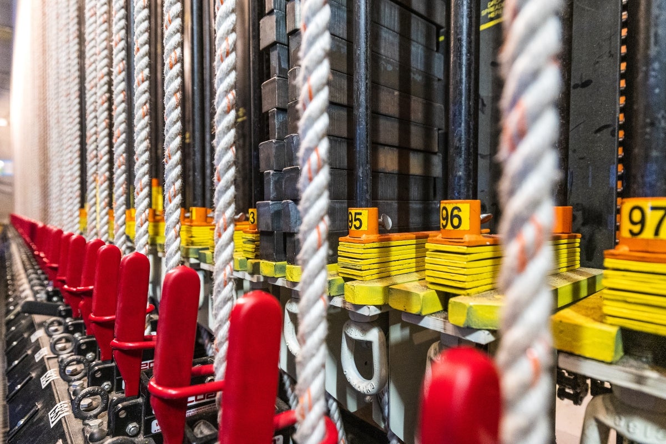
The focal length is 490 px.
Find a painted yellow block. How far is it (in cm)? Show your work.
Location: (494, 300)
Opposite edges: (449, 317), (600, 279)
Span in pixels = √((600 - 449)² + (317 - 279)²) = 156 px
True span ≈ 19.0 cm
Depth = focal length · true span / span in pixels = 490 · 19.0 / 156 = 59.7 cm
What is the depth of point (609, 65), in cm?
91.5
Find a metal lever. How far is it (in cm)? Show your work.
Location: (133, 317)
Opposite edges: (127, 395), (136, 251)
Span in pixels = √((136 - 127)² + (395 - 251)²) = 144 px
True span ≈ 18.0 cm
Depth = focal length · true span / span in pixels = 490 · 18.0 / 144 = 61.2 cm
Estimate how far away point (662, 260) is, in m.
0.483
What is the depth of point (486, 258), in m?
0.637
